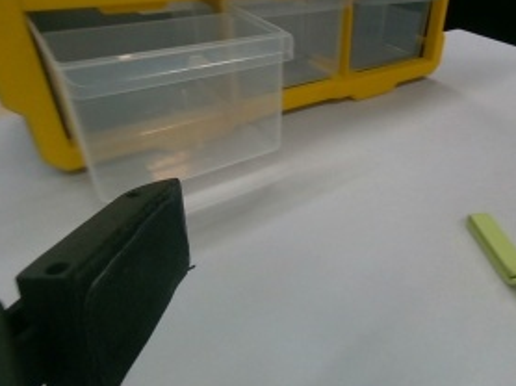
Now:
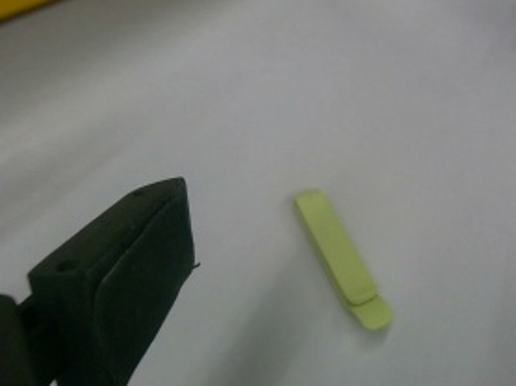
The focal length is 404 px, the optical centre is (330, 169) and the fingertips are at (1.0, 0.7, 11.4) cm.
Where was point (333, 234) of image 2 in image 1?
[499, 235]
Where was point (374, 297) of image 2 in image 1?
out of view
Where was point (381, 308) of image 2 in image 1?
out of view
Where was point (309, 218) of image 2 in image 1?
[481, 227]
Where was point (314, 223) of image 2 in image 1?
[485, 230]
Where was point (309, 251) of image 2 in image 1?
[479, 249]
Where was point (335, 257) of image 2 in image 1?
[500, 246]
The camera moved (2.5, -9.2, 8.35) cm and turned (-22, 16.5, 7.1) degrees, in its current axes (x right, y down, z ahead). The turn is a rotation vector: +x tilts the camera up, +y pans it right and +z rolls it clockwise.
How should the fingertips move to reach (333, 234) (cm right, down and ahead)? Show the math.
Match in image 1: (499, 235)
Lens distortion: small
With the camera's turn undone = (499, 235) rotated by (22, -16.5, -7.1) degrees = (372, 65)
Shift in y = 65 − 234 = -169 px
Pixels from centre = 65 − 169 = -104 px
Depth = (focal length × move down − pixels from centre × move ahead) / shift = (404 × (-9.2) − (-104) × 8.35) / (-169) = (-3716.8 − (-868.4)) / (-169) = -2848.4 / (-169) = 16.9 cm
Right of the camera = (x − centre x) × depth / focal length = (333 − 330) × 16.9 / 404 = 0.1 cm
Down from the camera = (y − centre y) × depth / focal length = (234 − 169) × 16.9 / 404 = 2.7 cm
From the fingertips = (right, down, depth) − fingertips = (0.1, 2.7, 16.9) − (1.0, 0.7, 11.4) = (-0.9, 2.0, 5.5) cm
Would the fingertips close on that exact spot? no
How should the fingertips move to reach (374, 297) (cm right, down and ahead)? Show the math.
Match in image 1: out of view, so can't triangulate
Estimated depth ≈ 16.1 cm
Right of the camera = (x − centre x) × depth / focal length = (374 − 330) × 16.1 / 404 = 1.8 cm
Down from the camera = (y − centre y) × depth / focal length = (297 − 169) × 16.1 / 404 = 5.1 cm
From the fingertips = (right, down, depth) − fingertips = (1.8, 5.1, 16.1) − (1.0, 0.7, 11.4) = (0.8, 4.4, 4.7) cm
Would the fingertips close on that exact spot? no
